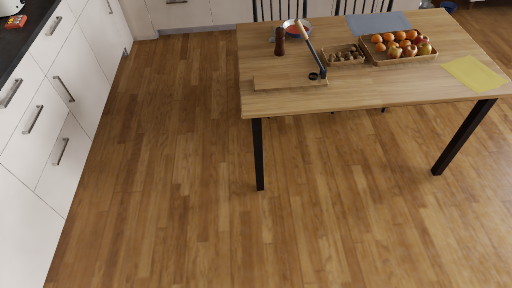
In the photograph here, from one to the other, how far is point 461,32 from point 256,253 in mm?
1704

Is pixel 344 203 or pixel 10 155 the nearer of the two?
pixel 10 155

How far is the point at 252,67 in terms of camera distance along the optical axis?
1.629 meters

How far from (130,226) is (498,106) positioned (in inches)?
110.66

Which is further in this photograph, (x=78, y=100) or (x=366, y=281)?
(x=78, y=100)

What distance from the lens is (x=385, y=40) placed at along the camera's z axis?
170.6 centimetres

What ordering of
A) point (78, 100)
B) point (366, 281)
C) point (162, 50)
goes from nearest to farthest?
point (366, 281) → point (78, 100) → point (162, 50)

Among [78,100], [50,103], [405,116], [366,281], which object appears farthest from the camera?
[405,116]

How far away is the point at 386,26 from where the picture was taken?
1.823 meters

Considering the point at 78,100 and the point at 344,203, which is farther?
the point at 78,100

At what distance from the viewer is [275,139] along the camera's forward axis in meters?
2.290

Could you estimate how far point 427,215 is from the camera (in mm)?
1863

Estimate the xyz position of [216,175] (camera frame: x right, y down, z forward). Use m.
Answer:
(-0.268, 0.214, 2.109)

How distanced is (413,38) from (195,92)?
168.6 centimetres

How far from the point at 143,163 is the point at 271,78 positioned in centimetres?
119.0

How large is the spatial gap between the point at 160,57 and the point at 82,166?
1.387 m

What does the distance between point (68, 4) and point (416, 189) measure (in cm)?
256.5

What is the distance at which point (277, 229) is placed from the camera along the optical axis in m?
1.846

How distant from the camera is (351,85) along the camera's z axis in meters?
1.507

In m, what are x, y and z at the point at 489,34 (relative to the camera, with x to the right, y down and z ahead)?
(2.274, -1.066, 3.025)

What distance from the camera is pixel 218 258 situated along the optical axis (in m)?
1.751

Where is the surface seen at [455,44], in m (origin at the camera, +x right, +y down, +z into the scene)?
(1.082, -0.540, 1.684)

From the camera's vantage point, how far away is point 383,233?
1.804 m
